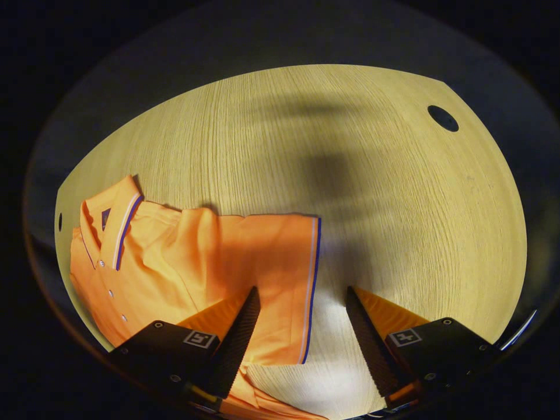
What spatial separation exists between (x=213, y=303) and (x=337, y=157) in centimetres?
18.0

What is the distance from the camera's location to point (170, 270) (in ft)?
0.488

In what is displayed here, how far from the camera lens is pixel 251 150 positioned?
165 millimetres

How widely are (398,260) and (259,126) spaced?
0.191m

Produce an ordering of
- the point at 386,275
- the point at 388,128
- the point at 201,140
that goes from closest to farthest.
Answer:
the point at 386,275 → the point at 388,128 → the point at 201,140

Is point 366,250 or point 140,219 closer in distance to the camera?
point 366,250

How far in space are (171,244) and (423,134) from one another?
0.959 feet

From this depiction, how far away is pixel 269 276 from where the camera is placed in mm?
138

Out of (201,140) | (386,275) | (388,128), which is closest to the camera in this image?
(386,275)

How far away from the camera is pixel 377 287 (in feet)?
0.415

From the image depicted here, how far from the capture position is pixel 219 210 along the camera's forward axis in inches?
6.17

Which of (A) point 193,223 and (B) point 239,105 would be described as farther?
(B) point 239,105

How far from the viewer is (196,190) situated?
163 millimetres

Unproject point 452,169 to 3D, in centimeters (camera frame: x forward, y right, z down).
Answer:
(13.5, 18.8, -5.4)

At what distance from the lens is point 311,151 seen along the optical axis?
158 mm

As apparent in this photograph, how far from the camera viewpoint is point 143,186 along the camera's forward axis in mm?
176

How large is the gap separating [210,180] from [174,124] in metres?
0.123

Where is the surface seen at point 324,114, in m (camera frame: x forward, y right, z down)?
(0.165, 0.043, -0.111)

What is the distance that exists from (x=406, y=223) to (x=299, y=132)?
0.446 feet

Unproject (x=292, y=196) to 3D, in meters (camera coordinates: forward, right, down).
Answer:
(0.151, 0.010, -0.013)

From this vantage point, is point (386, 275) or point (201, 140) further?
point (201, 140)

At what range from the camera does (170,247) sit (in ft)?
0.501

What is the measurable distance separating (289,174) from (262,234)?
0.061m
